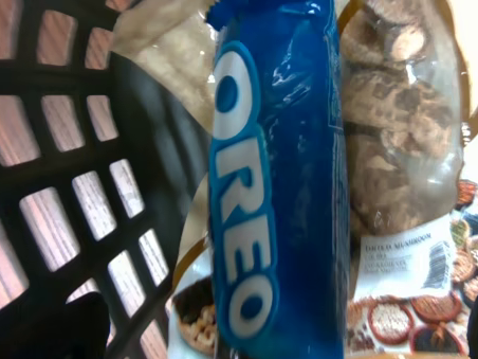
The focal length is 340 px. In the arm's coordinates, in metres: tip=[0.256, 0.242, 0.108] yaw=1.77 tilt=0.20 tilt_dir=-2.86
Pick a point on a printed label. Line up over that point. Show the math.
Printed label: pixel (405, 258)
Spot straight below the gripper: (280, 310)
Error right in the image: about 0.049 m
Error up in the image: about -0.004 m
Image right, in the arm's axes = (cos(yaw), sin(yaw)) = (cos(1.77), sin(1.77)) = (-0.198, 0.980)
Image up, in the arm's axes = (-sin(yaw), cos(yaw)) = (-0.980, -0.198)
Move = error right * image right + error up * image up = 0.049 * (-0.198, 0.980) + (-0.004) * (-0.980, -0.198) = (-0.006, 0.049) m
New position = tip + move = (0.256, 0.242) + (-0.006, 0.049) = (0.250, 0.291) m
Distance to move = sqrt((-0.006)^2 + 0.049^2) = 0.049 m
Lined up before the move (within 0.02 m)? 0.049 >= 0.02, so no
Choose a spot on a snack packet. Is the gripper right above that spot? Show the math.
Snack packet: pixel (278, 185)
Spot straight below the gripper: (280, 310)
Error right in the image: about 0.000 m
Error up in the image: about 0.034 m
Image right, in the arm's axes = (cos(yaw), sin(yaw)) = (cos(1.77), sin(1.77)) = (-0.198, 0.980)
Image up, in the arm's axes = (-sin(yaw), cos(yaw)) = (-0.980, -0.198)
Move = error right * image right + error up * image up = 0.000 * (-0.198, 0.980) + 0.034 * (-0.980, -0.198) = (-0.033, -0.007) m
New position = tip + move = (0.256, 0.242) + (-0.033, -0.007) = (0.223, 0.235) m
Distance to move = sqrt((-0.033)^2 + (-0.007)^2) = 0.034 m
Lined up (within 0.02 m)? 0.034 >= 0.02, so no
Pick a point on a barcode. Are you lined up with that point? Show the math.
Barcode: pixel (438, 273)
Spot straight below the gripper: (280, 310)
Error right in the image: about 0.066 m
Error up in the image: about -0.012 m, after correcting for the viewing angle (in raw pixels, the point is above the landing spot)
Image right, in the arm's axes = (cos(yaw), sin(yaw)) = (cos(1.77), sin(1.77)) = (-0.198, 0.980)
Image up, in the arm's axes = (-sin(yaw), cos(yaw)) = (-0.980, -0.198)
Move = error right * image right + error up * image up = 0.066 * (-0.198, 0.980) + (-0.012) * (-0.980, -0.198) = (-0.001, 0.067) m
New position = tip + move = (0.256, 0.242) + (-0.001, 0.067) = (0.255, 0.309) m
Distance to move = sqrt((-0.001)^2 + 0.067^2) = 0.067 m
Lined up (within 0.02 m)? 0.067 >= 0.02, so no
